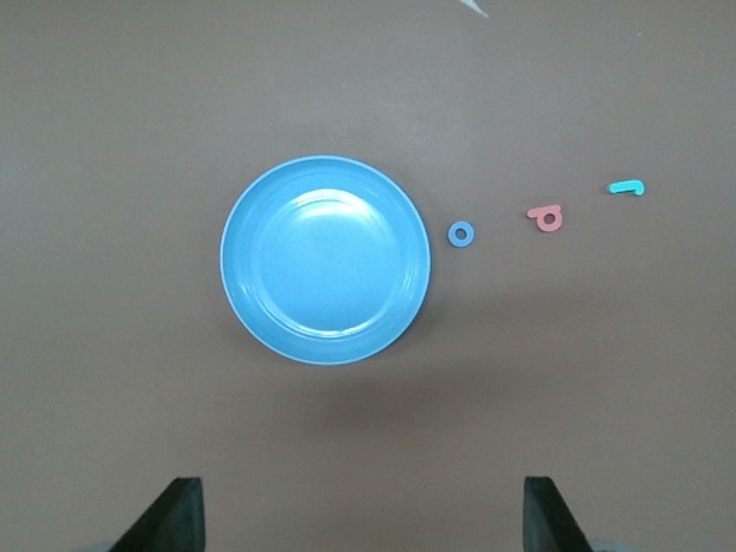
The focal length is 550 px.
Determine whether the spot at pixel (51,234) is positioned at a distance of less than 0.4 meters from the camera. no
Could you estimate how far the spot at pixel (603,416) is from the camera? The spot at pixel (603,416) is at a depth of 0.54 meters.
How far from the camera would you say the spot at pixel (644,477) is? The distance from the camera to the spot at pixel (644,477) comes out to 0.55 meters.
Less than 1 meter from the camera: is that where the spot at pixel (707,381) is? yes
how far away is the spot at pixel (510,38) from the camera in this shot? The spot at pixel (510,38) lies at roughly 0.50 meters from the camera.
